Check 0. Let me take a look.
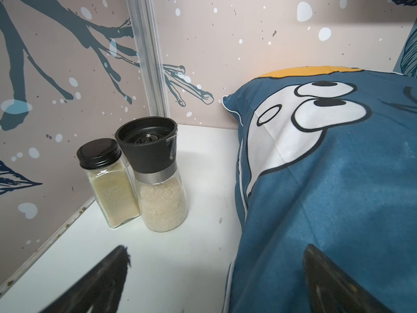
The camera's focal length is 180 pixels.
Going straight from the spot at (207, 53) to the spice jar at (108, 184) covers thirty-six centimetres.
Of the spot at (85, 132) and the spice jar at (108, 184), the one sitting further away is the spot at (85, 132).
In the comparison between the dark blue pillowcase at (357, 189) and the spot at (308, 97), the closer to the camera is the dark blue pillowcase at (357, 189).
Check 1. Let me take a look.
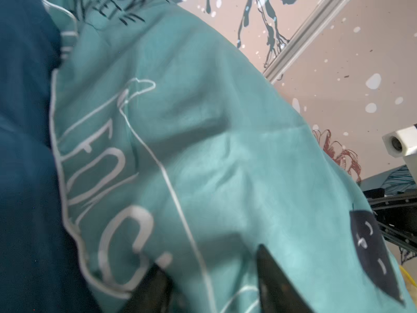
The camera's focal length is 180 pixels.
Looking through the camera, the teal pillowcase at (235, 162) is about eleven centimetres away.
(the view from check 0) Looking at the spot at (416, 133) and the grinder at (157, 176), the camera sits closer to the spot at (416, 133).
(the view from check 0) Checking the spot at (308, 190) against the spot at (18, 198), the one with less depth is the spot at (308, 190).
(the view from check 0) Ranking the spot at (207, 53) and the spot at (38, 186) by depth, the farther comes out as the spot at (207, 53).
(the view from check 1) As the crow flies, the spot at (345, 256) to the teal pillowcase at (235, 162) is nine centimetres.
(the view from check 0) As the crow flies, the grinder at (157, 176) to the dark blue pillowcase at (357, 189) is seventeen centimetres.
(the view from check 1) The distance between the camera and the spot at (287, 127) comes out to fifteen centimetres.
